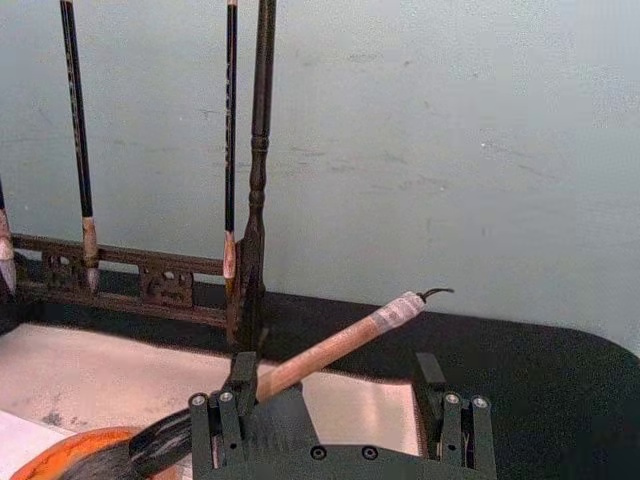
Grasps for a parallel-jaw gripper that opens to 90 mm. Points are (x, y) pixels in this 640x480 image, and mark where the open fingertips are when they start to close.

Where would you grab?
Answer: [[329, 325], [331, 384]]

